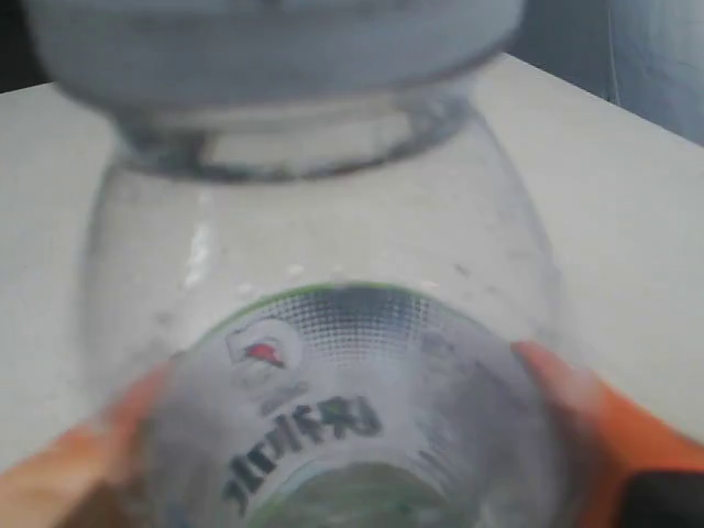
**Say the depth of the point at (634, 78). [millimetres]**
Approx. 545 mm.

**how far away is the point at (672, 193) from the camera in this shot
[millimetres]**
Approx. 386 mm.

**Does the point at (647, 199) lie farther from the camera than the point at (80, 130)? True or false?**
False.

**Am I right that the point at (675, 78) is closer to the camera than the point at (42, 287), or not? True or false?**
False.

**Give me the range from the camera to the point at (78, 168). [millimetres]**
Approx. 467 mm.

